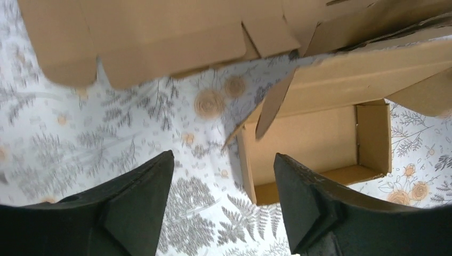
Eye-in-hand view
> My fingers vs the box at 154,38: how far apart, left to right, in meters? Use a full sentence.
Seen from the wrist camera, the box at 154,38 is offset from the fingertips by 0.09 meters to the left.
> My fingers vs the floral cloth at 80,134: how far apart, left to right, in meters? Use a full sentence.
Seen from the wrist camera, the floral cloth at 80,134 is offset from the fingertips by 0.18 meters to the left.
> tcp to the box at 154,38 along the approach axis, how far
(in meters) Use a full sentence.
Counting only the direction the gripper points, the box at 154,38 is ahead of the jaw tips by 0.18 meters.
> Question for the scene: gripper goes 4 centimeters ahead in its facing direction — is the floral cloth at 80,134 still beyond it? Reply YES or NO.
YES.
